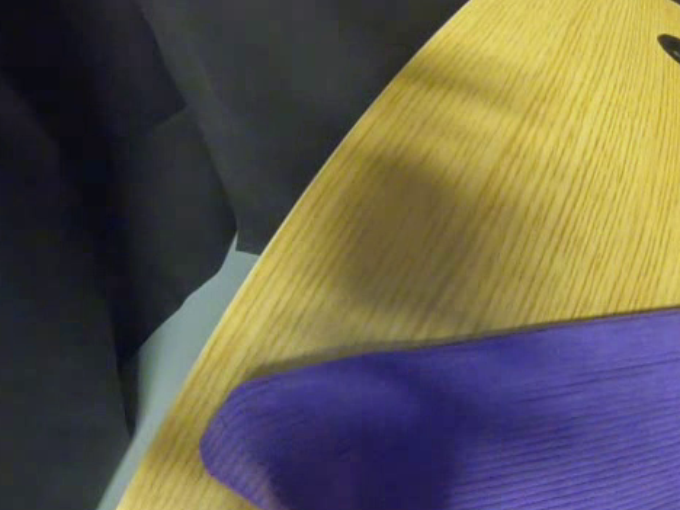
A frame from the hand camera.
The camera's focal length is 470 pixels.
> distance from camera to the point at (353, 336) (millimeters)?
148mm
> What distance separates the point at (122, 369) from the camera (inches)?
29.2in
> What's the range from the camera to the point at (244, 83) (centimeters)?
57.0cm
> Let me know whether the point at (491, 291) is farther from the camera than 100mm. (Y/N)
Y
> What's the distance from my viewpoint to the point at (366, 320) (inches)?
5.9in
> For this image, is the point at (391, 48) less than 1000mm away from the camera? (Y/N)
Y
